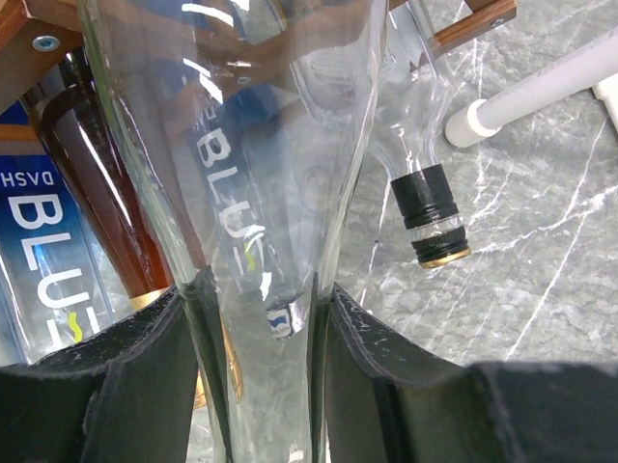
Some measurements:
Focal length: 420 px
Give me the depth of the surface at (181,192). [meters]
0.097
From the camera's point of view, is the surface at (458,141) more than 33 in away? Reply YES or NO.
NO
